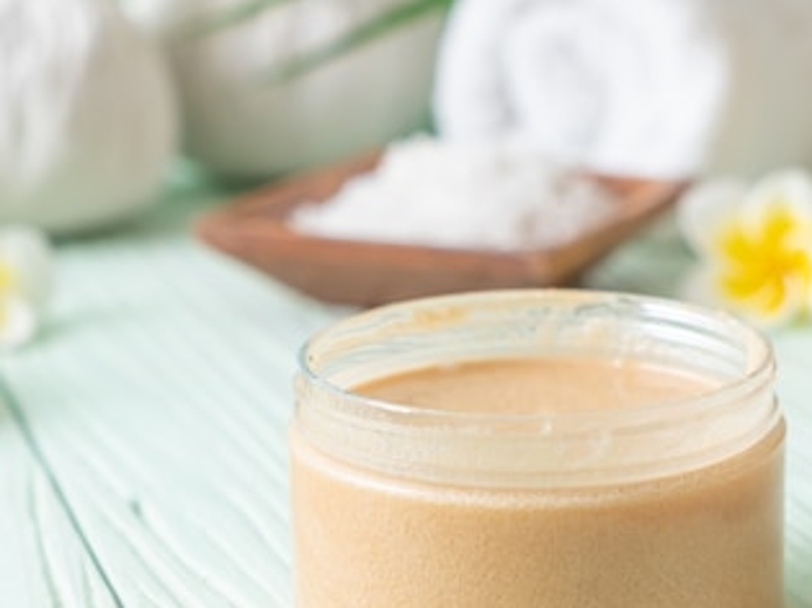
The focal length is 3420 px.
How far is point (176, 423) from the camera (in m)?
0.830
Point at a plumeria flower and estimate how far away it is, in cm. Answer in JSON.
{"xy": [764, 246], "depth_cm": 92.2}
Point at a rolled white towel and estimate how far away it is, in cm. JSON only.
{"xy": [692, 32], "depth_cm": 98.5}
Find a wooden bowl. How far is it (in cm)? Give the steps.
Pixel: (406, 264)
Edge pixels: (204, 243), (684, 186)
Size in the image = √((684 - 204)² + (243 - 186)²) = 483 px
Physical size ≈ 12.7 cm
Depth = focal length × physical size / size in the image = 3420 × 12.7 / 483 = 89.9 cm
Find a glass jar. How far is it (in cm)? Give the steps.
Pixel: (540, 503)
Edge pixels: (292, 508), (777, 498)
Size in the image = √((777 - 292)² + (508 - 498)²) = 485 px
Physical size ≈ 9.6 cm
Depth = focal length × physical size / size in the image = 3420 × 9.6 / 485 = 67.7 cm
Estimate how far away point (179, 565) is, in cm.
74.1
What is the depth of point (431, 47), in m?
1.090
